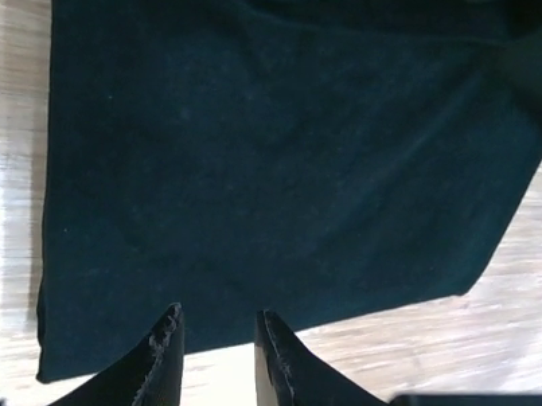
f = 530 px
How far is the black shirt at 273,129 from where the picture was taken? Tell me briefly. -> Maybe 20.3 cm.
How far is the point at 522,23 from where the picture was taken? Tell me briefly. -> Maybe 23.2 cm.
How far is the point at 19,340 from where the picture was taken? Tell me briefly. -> Maybe 20.3 cm.
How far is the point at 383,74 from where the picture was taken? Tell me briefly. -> Maybe 21.6 cm.
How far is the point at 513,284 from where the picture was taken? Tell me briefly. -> Maybe 39.1 cm.
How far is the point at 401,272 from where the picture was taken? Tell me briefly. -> Maybe 28.9 cm.
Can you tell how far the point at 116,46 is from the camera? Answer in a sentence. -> It's 16.1 cm away.
